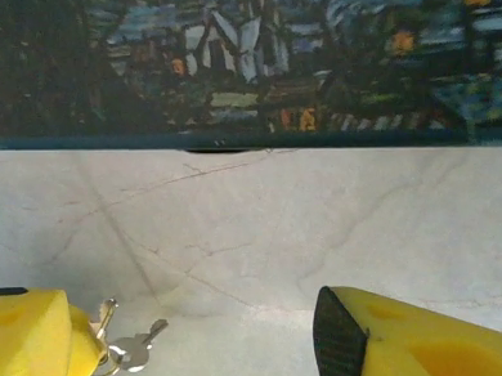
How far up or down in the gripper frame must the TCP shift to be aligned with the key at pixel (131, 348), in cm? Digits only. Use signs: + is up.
-7.7
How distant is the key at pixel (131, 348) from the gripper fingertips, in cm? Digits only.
9.8
